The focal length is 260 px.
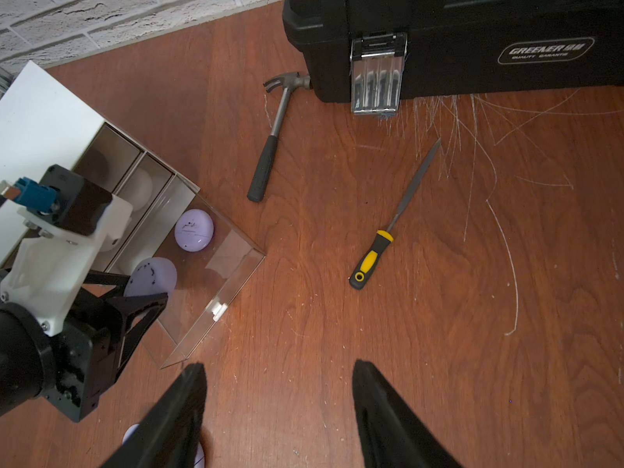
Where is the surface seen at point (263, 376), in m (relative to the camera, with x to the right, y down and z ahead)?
(-0.052, 0.138, 0.272)

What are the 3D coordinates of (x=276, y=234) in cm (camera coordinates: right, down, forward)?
(-4.3, 0.1, 30.5)

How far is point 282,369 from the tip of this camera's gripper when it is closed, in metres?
0.19

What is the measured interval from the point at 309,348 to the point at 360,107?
24.0 cm

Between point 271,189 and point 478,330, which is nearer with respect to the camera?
point 478,330

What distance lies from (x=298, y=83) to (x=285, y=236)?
0.18 meters

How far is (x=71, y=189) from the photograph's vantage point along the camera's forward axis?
14.6cm

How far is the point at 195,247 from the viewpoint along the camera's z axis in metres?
0.30

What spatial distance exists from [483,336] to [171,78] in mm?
518

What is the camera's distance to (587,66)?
259mm

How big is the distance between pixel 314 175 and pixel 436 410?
242 millimetres

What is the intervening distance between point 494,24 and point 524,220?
158mm

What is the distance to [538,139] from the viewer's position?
28.3 cm

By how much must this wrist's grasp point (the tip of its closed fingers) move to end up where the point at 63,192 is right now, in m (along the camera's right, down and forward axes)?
(-0.144, -0.073, 0.050)

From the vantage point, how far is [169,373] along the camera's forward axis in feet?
0.94

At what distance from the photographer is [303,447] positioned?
0.25m

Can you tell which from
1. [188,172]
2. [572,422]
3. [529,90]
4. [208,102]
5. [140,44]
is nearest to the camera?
[572,422]

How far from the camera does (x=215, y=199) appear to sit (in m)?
0.33

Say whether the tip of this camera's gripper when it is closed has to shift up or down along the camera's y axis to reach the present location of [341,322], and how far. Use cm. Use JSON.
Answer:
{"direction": "down", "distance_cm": 3.4}

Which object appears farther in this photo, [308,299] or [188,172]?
[188,172]

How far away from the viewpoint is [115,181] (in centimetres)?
24.3

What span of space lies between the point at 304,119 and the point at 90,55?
20.21 inches

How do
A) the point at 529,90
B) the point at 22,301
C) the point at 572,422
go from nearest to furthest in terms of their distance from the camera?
the point at 22,301
the point at 572,422
the point at 529,90

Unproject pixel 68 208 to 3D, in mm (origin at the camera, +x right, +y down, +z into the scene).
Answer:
(-149, -15, 144)

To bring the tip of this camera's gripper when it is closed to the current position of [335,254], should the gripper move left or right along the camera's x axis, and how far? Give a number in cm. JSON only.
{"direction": "right", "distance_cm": 3.5}

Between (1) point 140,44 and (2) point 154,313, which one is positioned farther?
(1) point 140,44

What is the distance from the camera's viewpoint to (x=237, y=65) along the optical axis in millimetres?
378
